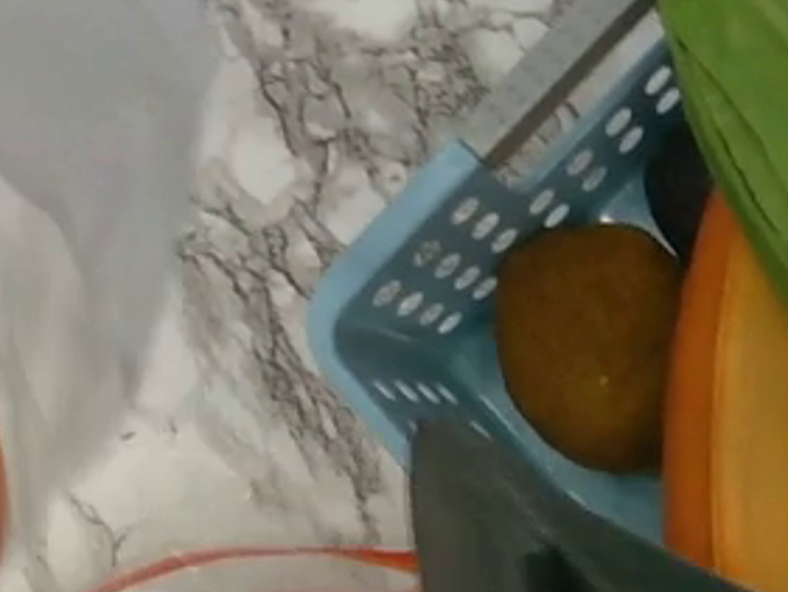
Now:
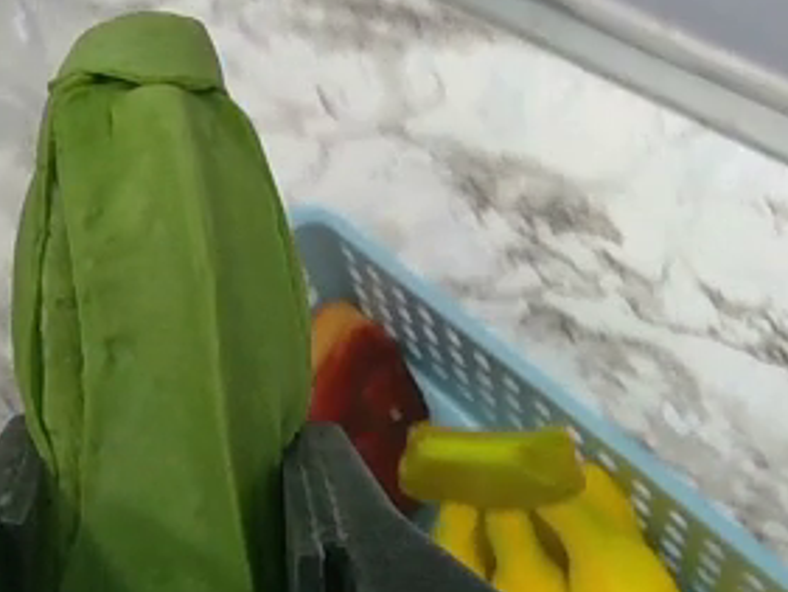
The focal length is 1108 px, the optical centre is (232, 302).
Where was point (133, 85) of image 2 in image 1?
moved
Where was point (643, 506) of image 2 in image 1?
out of view
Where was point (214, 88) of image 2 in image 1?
moved
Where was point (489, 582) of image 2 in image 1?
on the gripper
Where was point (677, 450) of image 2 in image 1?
out of view
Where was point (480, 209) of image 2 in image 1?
out of view
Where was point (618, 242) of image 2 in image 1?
out of view
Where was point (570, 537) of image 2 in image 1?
out of view
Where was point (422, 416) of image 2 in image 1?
out of view
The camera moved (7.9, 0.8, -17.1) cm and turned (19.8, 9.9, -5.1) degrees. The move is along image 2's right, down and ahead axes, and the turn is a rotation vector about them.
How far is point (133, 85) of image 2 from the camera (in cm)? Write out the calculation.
In image 1: it moved, so can't triangulate
Depth ≈ 14.1 cm
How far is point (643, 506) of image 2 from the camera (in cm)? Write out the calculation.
In image 1: out of view, so can't triangulate
Depth ≈ 38.3 cm
